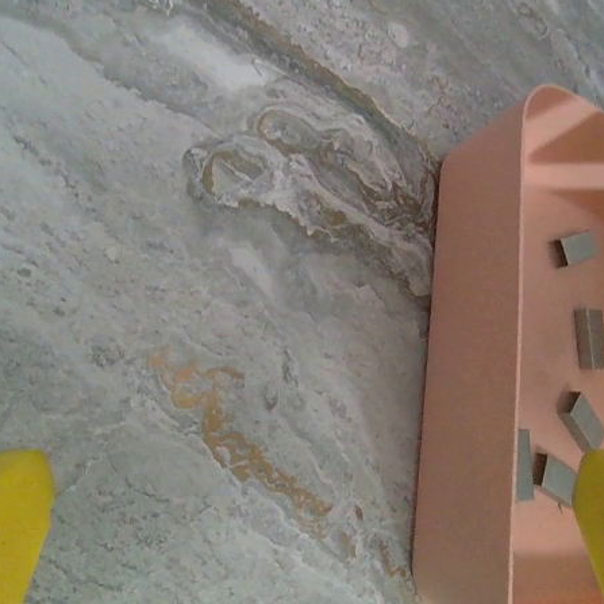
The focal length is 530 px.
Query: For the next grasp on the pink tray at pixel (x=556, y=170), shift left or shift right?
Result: That's right.
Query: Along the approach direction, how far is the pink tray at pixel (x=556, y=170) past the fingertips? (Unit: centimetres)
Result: Looks like 15.1 centimetres.
